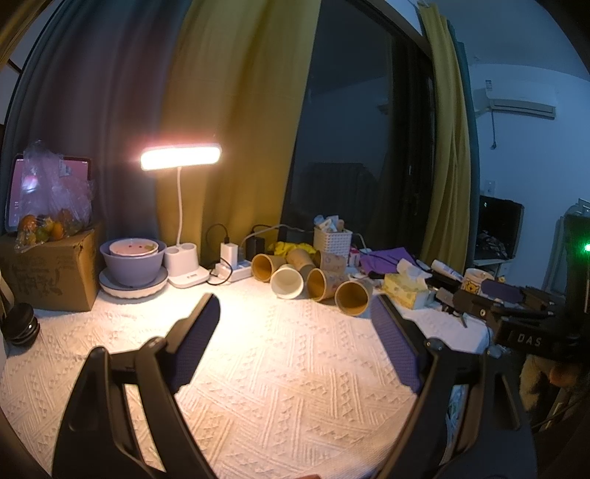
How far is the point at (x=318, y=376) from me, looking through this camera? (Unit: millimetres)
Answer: I'd say 271 millimetres.
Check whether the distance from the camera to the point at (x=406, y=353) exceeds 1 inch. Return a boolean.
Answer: true
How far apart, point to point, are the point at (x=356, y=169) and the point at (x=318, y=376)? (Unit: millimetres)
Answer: That's roughly 1045 millimetres.
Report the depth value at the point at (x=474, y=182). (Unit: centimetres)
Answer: Maybe 95.5 centimetres.
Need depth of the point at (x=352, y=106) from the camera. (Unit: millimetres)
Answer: Approximately 1029 millimetres.
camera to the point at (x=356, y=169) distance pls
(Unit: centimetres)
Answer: It's about 110.9 centimetres away.
